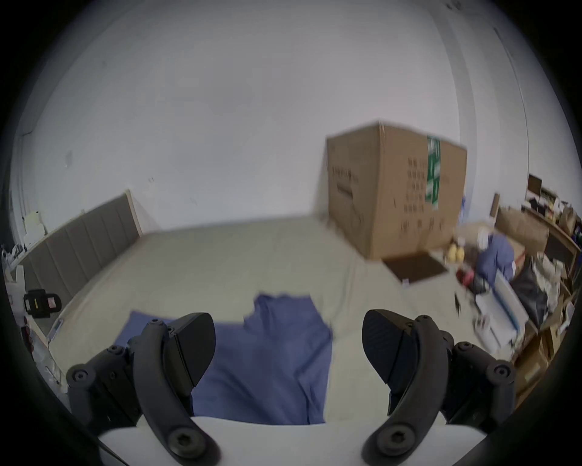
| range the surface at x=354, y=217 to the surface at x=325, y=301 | 0.40 meters |
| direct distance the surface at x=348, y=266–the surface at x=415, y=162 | 0.46 meters |
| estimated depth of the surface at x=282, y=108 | 0.86 meters |
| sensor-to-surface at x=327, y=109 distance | 0.88 meters |
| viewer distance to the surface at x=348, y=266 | 0.62 meters |
